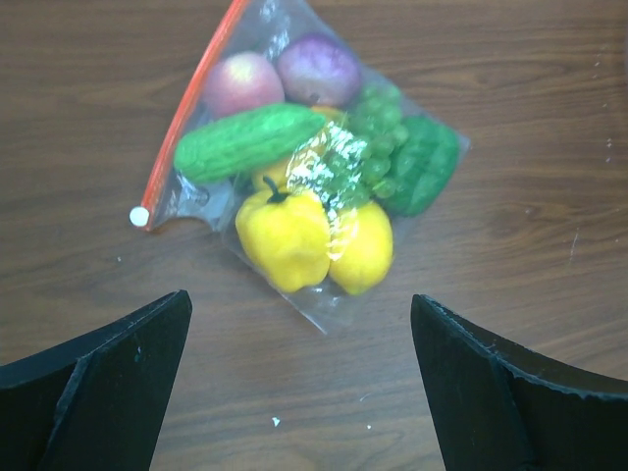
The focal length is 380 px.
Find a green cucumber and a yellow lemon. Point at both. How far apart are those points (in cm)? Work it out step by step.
Green cucumber: at (246, 142), depth ≈ 29.0 cm
Yellow lemon: at (365, 250), depth ≈ 31.6 cm
Difference across the image ≈ 12.4 cm
Depth difference = 31.6 − 29.0 = 2.6 cm
Total distance = √(difference across the image² + depth difference²) = √(12.4² + 2.6²) = 12.7 cm
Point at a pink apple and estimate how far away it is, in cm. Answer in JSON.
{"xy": [242, 82], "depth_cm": 31.2}
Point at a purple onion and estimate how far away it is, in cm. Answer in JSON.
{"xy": [316, 69], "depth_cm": 32.2}
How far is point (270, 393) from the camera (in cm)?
34.8
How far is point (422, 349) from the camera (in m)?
0.132
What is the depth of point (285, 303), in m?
0.363
